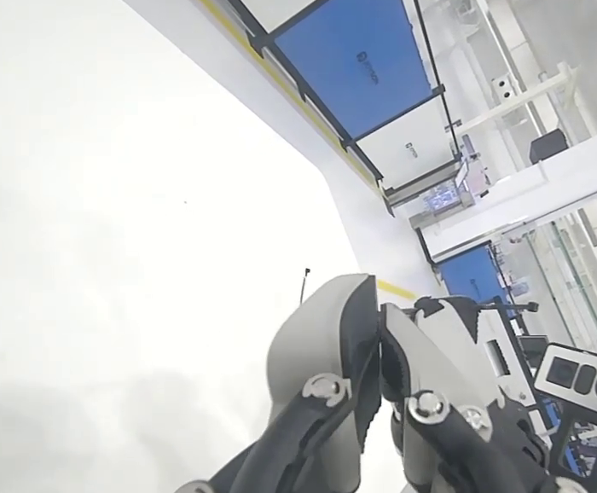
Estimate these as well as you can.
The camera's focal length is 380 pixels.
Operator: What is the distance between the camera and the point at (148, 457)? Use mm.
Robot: 235mm
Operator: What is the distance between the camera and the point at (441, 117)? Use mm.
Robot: 2436mm
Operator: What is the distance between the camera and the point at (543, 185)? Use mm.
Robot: 2856mm
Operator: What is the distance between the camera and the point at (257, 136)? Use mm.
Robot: 558mm
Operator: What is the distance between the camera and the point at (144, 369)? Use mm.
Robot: 259mm
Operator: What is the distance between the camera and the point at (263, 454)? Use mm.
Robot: 77mm
